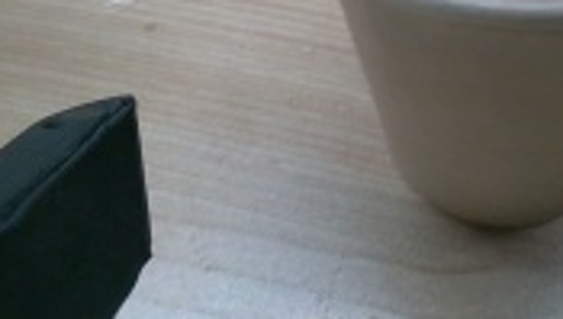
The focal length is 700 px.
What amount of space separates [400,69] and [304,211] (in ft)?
0.209

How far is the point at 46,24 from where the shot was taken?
0.643 ft

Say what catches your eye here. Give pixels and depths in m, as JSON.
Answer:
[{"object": "paper cup", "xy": [529, 78], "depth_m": 0.087}]

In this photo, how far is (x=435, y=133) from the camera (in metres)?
0.114

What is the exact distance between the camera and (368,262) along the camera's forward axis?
149 mm

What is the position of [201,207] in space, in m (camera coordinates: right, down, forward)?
(-0.017, 0.010, 0.162)

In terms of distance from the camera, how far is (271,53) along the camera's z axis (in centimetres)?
17.9

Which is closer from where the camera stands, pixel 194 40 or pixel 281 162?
pixel 281 162

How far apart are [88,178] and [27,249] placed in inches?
0.45

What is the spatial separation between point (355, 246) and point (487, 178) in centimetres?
3.8

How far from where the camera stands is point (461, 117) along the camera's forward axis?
10.3 centimetres

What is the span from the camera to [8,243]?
6.9 cm

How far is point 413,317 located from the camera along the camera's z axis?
0.142 m

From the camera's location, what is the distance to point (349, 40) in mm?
177

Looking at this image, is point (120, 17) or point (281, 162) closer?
point (281, 162)

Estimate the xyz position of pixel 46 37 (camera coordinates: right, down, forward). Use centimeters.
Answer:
(-6.1, -3.3, 19.4)

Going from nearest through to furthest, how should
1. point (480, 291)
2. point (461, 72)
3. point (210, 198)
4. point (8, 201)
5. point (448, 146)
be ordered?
point (8, 201) < point (461, 72) < point (448, 146) < point (480, 291) < point (210, 198)

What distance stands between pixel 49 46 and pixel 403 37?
0.129 metres
